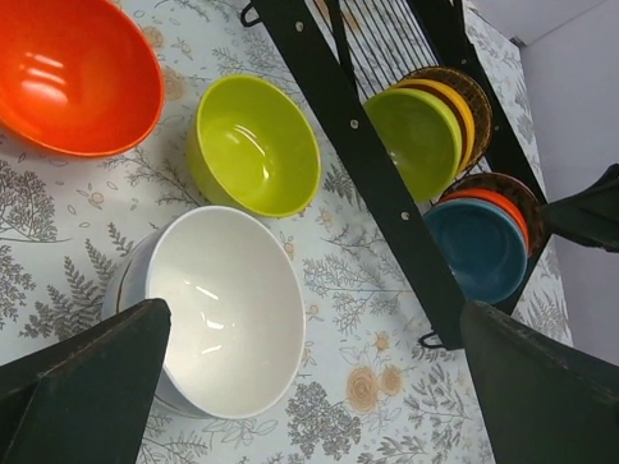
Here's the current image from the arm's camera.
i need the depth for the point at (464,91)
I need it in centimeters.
48.7
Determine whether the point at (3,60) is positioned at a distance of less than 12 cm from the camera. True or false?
False.
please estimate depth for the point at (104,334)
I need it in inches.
4.4
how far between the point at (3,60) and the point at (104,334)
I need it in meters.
0.242
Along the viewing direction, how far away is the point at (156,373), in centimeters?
14.0
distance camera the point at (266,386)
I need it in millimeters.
293
